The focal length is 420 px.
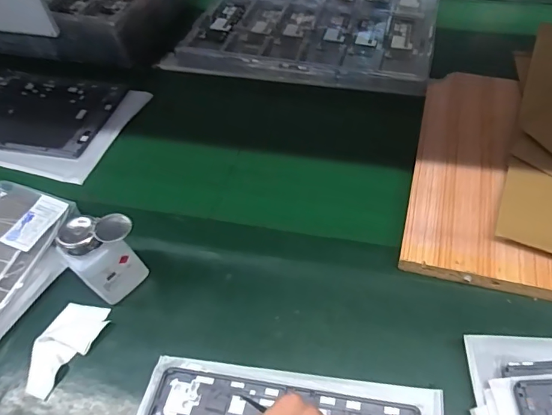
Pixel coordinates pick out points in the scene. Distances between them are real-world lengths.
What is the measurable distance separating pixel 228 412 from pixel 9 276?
29.5 cm

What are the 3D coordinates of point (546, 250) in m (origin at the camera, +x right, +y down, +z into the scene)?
(0.308, 0.049, 0.446)

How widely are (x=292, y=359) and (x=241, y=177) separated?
0.266m

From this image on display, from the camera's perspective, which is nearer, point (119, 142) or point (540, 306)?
point (540, 306)

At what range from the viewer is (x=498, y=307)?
443 mm

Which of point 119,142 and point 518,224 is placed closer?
point 518,224

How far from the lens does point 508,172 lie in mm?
505

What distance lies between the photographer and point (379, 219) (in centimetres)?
55.8

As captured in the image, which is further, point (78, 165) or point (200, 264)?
point (78, 165)

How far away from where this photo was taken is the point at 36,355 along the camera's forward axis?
496mm

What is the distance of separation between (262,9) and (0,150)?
50.1 centimetres

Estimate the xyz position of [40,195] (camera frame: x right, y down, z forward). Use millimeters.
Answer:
(-289, -18, 586)

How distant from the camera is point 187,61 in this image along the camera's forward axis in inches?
28.95

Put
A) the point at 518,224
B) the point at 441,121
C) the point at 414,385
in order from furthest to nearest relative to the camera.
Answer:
the point at 441,121, the point at 518,224, the point at 414,385

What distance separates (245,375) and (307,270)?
0.128 m

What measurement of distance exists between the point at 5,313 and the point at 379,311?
407 millimetres

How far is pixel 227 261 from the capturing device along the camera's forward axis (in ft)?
1.742

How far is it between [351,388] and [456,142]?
1.143ft

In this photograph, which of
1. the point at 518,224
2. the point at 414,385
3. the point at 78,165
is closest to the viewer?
the point at 414,385

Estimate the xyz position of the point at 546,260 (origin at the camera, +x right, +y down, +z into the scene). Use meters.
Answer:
(0.304, 0.059, 0.442)

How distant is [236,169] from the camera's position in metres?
0.629

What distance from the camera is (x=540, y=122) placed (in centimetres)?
56.1

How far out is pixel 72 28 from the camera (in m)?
0.727
